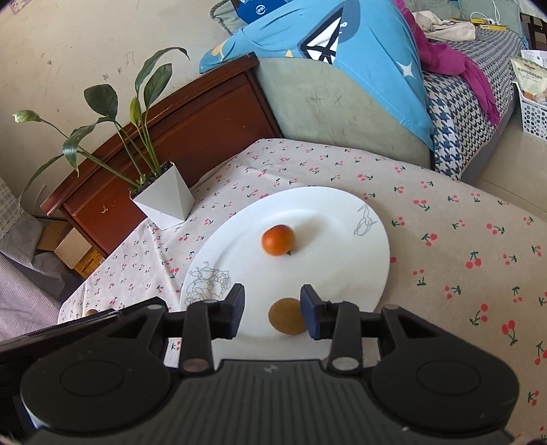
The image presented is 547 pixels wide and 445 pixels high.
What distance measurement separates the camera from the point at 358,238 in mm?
207

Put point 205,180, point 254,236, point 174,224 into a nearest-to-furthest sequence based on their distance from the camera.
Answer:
point 254,236, point 174,224, point 205,180

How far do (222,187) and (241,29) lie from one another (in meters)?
0.34

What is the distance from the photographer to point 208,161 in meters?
0.47

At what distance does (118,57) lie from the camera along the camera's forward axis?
0.56 metres

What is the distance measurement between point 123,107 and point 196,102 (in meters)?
0.44

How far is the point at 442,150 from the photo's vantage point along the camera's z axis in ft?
0.99

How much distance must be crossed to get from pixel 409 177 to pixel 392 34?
6.68 inches

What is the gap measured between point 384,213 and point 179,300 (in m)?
0.23

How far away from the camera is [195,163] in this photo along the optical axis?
463mm

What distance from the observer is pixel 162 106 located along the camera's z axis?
0.37m

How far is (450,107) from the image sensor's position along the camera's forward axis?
30.4 cm

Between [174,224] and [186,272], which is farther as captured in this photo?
[174,224]

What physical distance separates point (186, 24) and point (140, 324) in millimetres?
918

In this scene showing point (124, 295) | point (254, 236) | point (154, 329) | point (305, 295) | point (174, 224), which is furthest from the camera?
point (174, 224)

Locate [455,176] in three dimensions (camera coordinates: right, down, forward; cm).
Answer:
(29.6, -8.5, 31.9)

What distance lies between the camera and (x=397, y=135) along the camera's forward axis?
289 millimetres

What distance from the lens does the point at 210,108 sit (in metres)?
0.43

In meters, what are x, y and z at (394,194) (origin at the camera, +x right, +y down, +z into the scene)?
(0.127, -0.037, 0.235)

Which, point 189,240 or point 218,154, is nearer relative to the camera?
point 189,240

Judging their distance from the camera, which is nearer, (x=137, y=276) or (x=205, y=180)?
(x=137, y=276)

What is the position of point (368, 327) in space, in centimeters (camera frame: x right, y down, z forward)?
(3.7, 3.6, 8.6)

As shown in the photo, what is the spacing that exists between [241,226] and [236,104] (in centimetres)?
28.9
